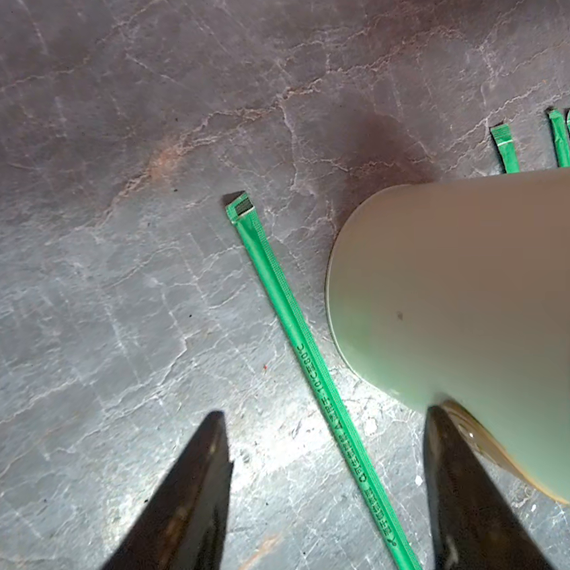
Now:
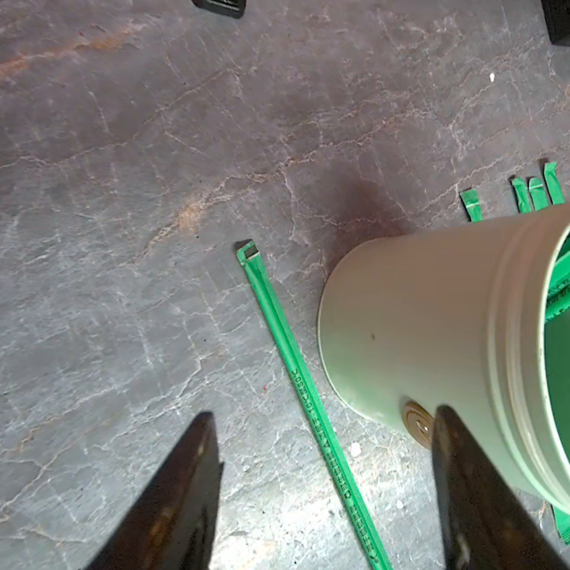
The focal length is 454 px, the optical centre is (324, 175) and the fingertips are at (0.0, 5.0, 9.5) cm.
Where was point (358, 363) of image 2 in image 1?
[379, 343]
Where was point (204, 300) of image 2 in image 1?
[187, 267]
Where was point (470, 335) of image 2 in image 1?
[555, 338]
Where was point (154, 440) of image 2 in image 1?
[132, 437]
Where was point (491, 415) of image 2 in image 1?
out of view
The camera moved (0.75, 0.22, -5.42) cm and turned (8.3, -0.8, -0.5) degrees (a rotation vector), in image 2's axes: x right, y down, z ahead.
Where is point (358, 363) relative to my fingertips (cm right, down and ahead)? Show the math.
In image 1: (379, 343)
Lens distortion: small
Corrected for the turn = (379, 343) rotated by (-8.3, 0.8, 0.5) degrees = (388, 424)
Parallax in y = 424 - 363 = 61 px
Pixels from centre = 424 - 175 = 249 px
Depth = (focal length * move down - pixels from centre * move ahead) / parallax = (454 * 0.22 - 249 * (-5.42)) / 61 = (99.88 - (-1349.58)) / 61 = 1449.46 / 61 = 23.8 cm
Right of the camera ≈ 1.8 cm
Down from the camera ≈ 9.3 cm
Offset = (right, down, depth) - fingertips = (1.8, 9.3, 23.8) - (0.0, 5.0, 9.5) = (1.8, 4.3, 14.3) cm
Between the fingers? no
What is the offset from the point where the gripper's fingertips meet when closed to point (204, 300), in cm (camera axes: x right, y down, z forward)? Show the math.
In image 1: (187, 267)
Lens distortion: small, but non-square pixels can throw off triangulation
Estimated depth ≈ 24.7 cm
Right of the camera ≈ -6.5 cm
Down from the camera ≈ 6.4 cm
Offset = (right, down, depth) - fingertips = (-6.5, 6.4, 24.7) - (0.0, 5.0, 9.5) = (-6.5, 1.4, 15.2) cm
Between the fingers? no
